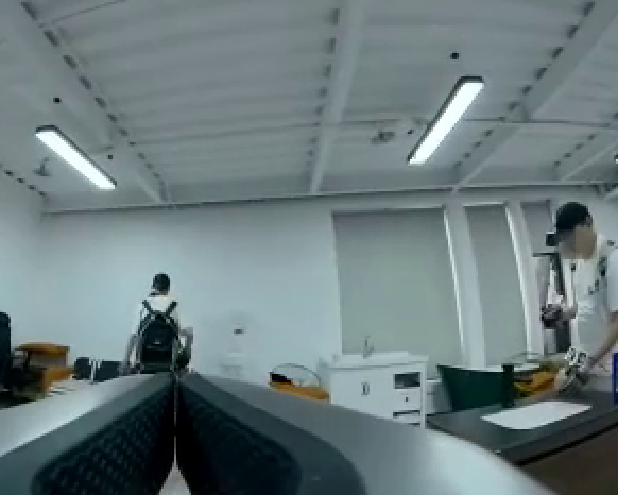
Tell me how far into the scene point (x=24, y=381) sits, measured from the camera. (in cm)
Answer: 256.8
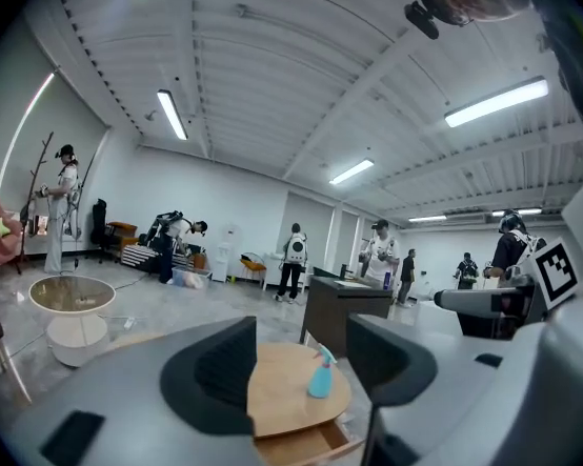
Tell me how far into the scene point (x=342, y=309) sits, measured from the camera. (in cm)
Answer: 117.1
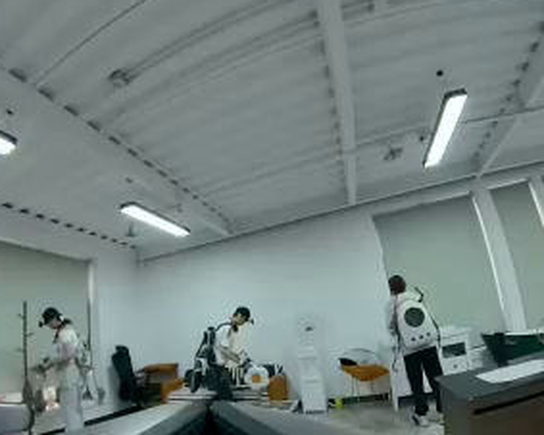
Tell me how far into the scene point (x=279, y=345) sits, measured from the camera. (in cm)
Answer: 386.9
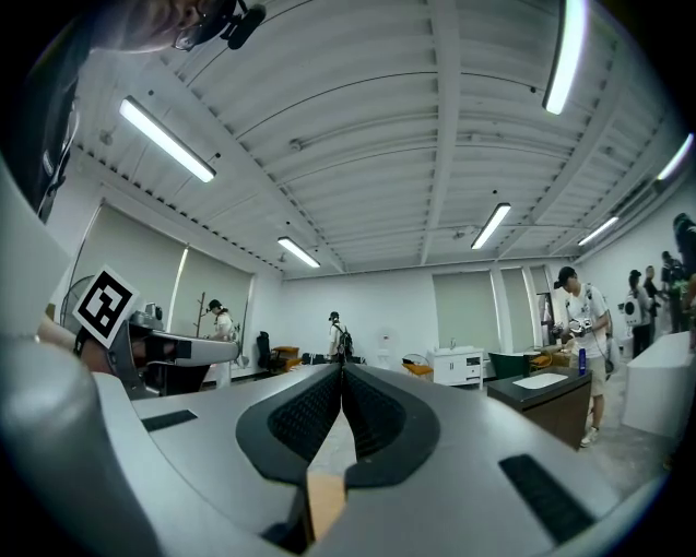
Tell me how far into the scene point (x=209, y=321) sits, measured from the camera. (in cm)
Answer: 259.8
